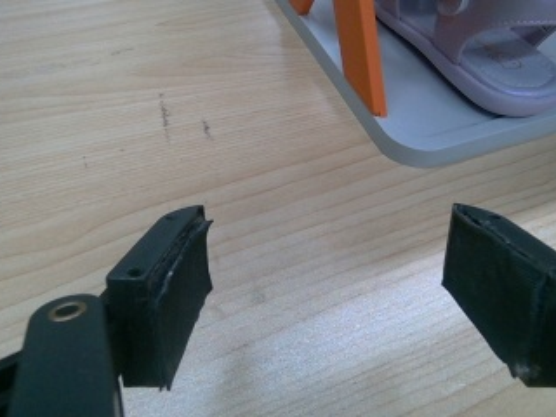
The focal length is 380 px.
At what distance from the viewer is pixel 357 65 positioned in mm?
191

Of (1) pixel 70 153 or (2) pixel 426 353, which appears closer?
(2) pixel 426 353

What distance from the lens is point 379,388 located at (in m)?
0.129

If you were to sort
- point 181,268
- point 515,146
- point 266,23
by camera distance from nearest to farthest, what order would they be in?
point 181,268 → point 515,146 → point 266,23

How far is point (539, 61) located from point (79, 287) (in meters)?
0.247

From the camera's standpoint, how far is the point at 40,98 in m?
0.222

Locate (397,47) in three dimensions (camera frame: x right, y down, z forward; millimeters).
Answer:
(74, -100, 232)

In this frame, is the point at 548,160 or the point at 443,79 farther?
the point at 443,79

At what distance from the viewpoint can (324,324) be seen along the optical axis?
143 mm

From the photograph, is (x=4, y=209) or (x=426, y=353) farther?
(x=4, y=209)

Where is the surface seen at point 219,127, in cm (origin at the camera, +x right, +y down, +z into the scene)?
(-3.1, -4.4, 20.5)

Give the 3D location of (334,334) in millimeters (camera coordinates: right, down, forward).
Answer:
(21, 47, 140)

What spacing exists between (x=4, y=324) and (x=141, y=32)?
0.204 meters

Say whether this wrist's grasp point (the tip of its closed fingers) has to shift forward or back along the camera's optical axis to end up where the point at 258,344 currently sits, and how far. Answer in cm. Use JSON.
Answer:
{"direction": "forward", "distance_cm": 2.6}

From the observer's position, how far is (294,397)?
12.9 centimetres

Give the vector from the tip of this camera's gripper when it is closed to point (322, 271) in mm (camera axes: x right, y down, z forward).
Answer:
(6, 19, 42)

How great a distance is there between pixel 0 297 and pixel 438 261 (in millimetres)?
178

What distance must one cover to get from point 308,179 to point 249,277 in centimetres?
5.7

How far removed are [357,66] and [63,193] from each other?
0.157 m

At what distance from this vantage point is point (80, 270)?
0.158 meters

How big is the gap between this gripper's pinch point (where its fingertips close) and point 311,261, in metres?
0.047

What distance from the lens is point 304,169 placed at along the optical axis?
187 mm

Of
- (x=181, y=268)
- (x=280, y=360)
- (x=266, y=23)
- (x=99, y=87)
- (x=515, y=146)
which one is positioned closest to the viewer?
(x=181, y=268)

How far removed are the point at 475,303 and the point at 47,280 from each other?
6.14 inches

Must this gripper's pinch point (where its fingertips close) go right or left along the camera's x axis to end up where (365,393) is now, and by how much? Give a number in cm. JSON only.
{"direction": "right", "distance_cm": 1.8}

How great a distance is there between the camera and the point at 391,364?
0.439 ft

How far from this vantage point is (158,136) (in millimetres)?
202
